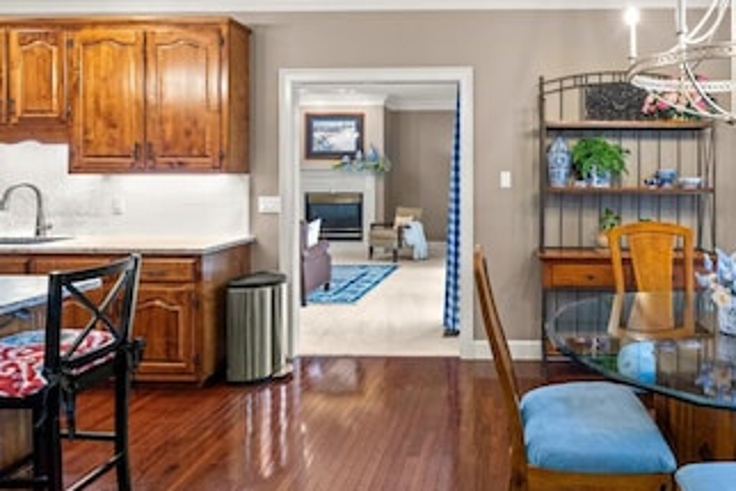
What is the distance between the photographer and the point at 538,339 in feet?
14.6

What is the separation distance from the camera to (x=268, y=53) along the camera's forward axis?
4711 mm

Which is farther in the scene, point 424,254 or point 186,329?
point 424,254

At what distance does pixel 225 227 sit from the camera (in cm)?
487

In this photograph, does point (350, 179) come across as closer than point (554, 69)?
No

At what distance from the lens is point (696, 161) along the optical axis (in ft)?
13.5

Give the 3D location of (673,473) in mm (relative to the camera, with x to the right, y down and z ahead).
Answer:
(934, 698, 1875)

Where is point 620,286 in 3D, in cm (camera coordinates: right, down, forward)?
(127, 21, 305)

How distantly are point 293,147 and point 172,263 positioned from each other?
1.17 metres

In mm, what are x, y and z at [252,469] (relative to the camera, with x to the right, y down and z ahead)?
(-479, 990, 3142)

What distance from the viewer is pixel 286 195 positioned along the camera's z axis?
474 cm

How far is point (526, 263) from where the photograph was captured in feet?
14.6

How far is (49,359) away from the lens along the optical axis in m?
2.46

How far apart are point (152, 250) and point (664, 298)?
9.88 ft

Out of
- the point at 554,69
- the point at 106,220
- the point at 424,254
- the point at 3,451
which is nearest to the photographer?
the point at 3,451

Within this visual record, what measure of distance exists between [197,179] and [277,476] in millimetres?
2492

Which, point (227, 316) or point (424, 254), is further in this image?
point (424, 254)

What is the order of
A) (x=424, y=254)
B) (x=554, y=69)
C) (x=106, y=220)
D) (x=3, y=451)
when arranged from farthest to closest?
1. (x=424, y=254)
2. (x=106, y=220)
3. (x=554, y=69)
4. (x=3, y=451)

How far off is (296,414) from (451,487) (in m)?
1.26

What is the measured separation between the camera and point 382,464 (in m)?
3.06

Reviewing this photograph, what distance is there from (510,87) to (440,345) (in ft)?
6.77

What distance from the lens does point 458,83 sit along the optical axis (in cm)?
443

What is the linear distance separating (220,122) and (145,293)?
3.86ft
